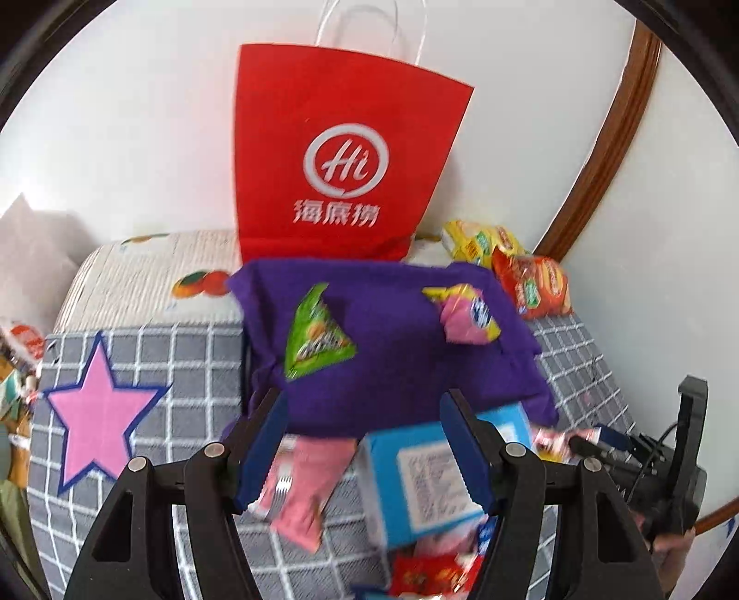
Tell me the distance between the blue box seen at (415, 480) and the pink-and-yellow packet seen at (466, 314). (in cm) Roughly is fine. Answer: 19cm
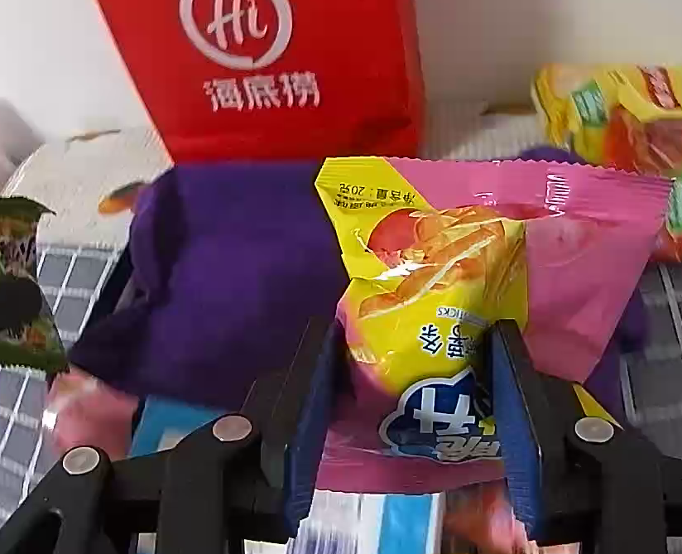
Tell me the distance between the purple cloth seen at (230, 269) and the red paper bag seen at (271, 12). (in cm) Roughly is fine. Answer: 18cm
